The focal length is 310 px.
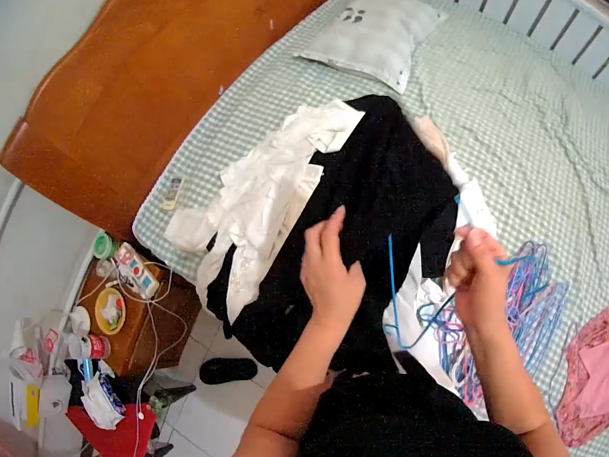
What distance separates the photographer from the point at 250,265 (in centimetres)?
84.7

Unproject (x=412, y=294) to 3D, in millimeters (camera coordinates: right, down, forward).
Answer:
(284, 177, 782)

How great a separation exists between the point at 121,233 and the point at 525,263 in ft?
4.441

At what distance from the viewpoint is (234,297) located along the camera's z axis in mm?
851

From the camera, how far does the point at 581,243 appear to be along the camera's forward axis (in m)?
0.753

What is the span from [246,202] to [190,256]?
24.7cm

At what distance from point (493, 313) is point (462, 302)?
4.1cm

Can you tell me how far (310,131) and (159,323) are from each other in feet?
2.709

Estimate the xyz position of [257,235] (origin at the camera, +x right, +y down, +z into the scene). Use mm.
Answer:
(-130, 17, 849)

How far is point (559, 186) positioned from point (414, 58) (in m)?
0.758

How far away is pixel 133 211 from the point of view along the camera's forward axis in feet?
3.318

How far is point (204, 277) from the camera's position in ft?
2.927

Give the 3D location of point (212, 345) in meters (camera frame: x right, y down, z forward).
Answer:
(-0.458, 0.534, 1.363)

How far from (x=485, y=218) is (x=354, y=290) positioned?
656mm

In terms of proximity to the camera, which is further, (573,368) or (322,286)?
(573,368)

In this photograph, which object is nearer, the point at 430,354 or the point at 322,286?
the point at 322,286

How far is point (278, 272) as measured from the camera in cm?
72.8

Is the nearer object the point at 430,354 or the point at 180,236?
the point at 430,354

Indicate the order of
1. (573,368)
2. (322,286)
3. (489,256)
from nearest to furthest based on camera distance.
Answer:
(489,256) < (322,286) < (573,368)

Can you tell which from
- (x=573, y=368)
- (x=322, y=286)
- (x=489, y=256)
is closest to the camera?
(x=489, y=256)

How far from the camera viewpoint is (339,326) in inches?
15.24

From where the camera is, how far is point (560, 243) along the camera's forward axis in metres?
0.774

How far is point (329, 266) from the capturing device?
1.266 feet
